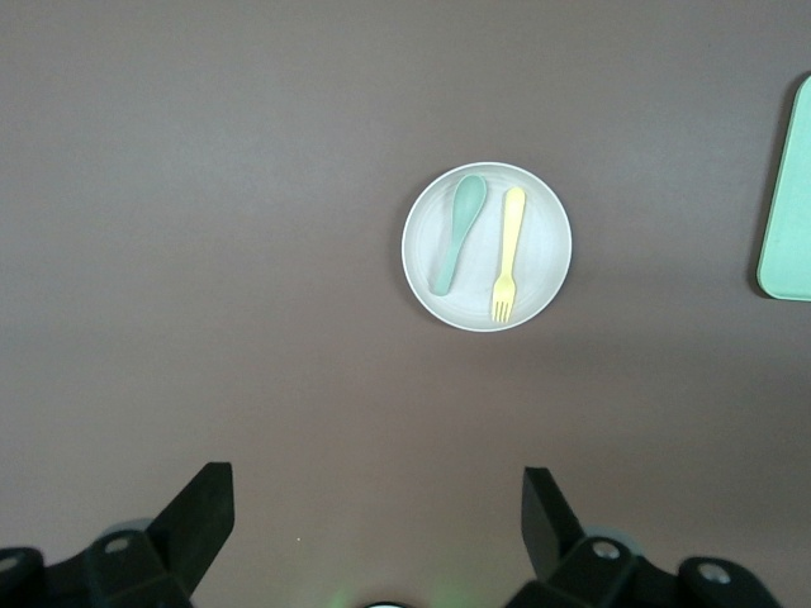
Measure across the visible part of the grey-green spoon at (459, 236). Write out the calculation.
Physical span ≈ 14.5 cm
Edge pixels: (445, 294), (475, 175)
Span in pixels = √((475 - 445)² + (294 - 175)²) = 123 px
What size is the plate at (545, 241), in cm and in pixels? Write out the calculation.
Physical span ≈ 20.2 cm
Edge pixels: (486, 162), (486, 331)
Span in pixels = 331 - 162 = 169 px
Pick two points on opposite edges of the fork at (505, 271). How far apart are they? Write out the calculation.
Physical span ≈ 16.3 cm
Edge pixels: (500, 322), (515, 188)
Span in pixels = √((515 - 500)² + (322 - 188)²) = 135 px
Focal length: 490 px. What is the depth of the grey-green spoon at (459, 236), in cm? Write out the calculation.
Depth = focal length × physical span / span in pixels = 490 × 14.5 / 123 = 57.8 cm
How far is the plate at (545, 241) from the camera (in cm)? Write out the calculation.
Depth = focal length × physical span / span in pixels = 490 × 20.2 / 169 = 58.6 cm
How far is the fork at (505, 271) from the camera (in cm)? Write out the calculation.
Depth = focal length × physical span / span in pixels = 490 × 16.3 / 135 = 59.2 cm
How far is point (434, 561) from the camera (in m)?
0.683
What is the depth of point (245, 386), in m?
0.639
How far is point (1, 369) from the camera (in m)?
0.638
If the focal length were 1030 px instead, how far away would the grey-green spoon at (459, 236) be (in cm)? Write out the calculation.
Depth = focal length × physical span / span in pixels = 1030 × 14.5 / 123 = 121.4 cm
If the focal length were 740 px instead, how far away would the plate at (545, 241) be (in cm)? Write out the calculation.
Depth = focal length × physical span / span in pixels = 740 × 20.2 / 169 = 88.4 cm
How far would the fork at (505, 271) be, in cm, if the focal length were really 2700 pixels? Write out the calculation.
Depth = focal length × physical span / span in pixels = 2700 × 16.3 / 135 = 326.0 cm
